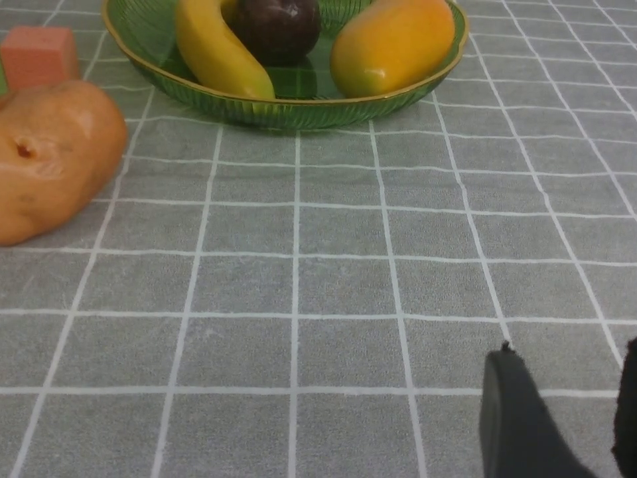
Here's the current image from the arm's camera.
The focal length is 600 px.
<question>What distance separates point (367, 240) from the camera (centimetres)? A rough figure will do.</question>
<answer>32 centimetres</answer>
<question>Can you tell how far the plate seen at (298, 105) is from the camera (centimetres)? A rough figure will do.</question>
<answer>35 centimetres</answer>
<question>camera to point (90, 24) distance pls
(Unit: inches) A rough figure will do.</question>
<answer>19 inches</answer>
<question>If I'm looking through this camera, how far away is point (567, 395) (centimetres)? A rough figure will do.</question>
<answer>25 centimetres</answer>
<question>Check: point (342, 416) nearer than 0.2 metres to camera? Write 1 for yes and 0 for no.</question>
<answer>0</answer>
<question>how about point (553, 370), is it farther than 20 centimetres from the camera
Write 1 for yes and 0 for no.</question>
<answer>1</answer>
